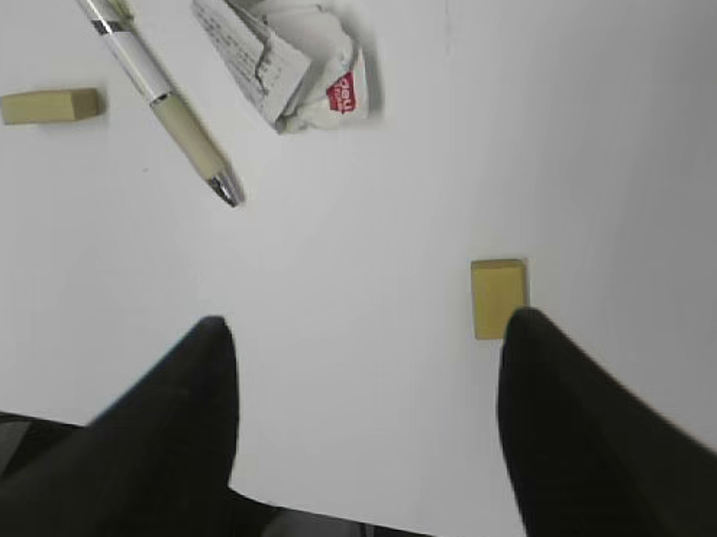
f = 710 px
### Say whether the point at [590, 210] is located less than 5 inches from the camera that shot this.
No.

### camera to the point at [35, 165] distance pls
12.6 inches.

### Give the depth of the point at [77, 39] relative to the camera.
11.8 inches.

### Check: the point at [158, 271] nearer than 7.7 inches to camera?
No.

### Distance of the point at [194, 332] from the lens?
4.4 inches.

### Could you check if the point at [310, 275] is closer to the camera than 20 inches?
Yes.

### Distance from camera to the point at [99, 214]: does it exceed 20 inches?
No.

